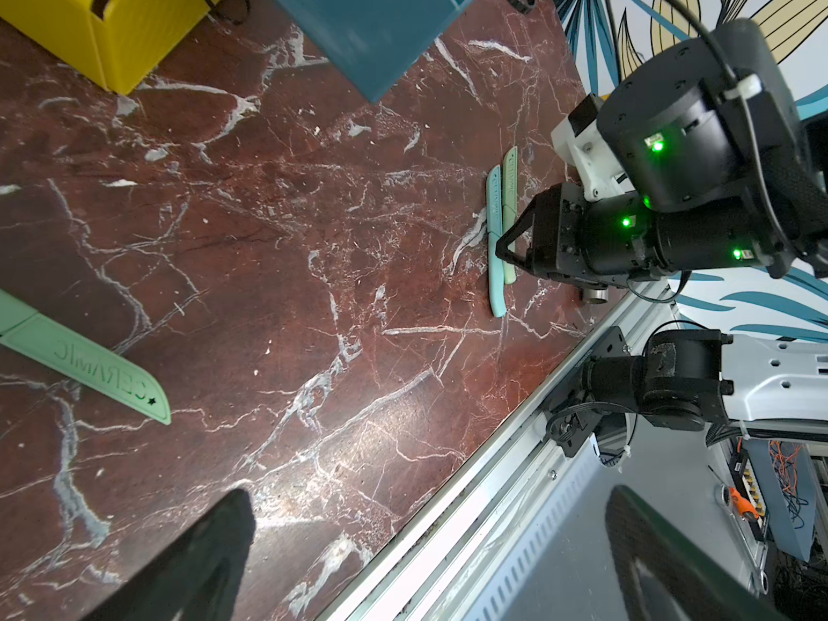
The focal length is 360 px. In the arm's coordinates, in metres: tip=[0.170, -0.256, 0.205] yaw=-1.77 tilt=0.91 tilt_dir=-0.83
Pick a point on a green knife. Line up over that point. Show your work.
Green knife: at (26, 331)
Where the gripper would land: (258, 430)
Offset right in the image ≈ -0.118 m
Offset up in the image ≈ 0.055 m
Image right, in the arm's axes = (cos(yaw), sin(yaw)) = (cos(-1.77), sin(-1.77)) = (-0.198, -0.980)
Image up, in the arm's axes = (-sin(yaw), cos(yaw)) = (0.980, -0.198)
Move = offset right · image right + offset up · image up = -0.118 · (-0.198, -0.980) + 0.055 · (0.980, -0.198) = (0.077, 0.105) m
Goal = tip + move = (0.170, -0.256) + (0.077, 0.105) = (0.247, -0.151) m
Length of the move = √(0.077² + 0.105²) = 0.130 m
Lined up before moving (within 0.02 m)? 0.130 ≥ 0.02, so no
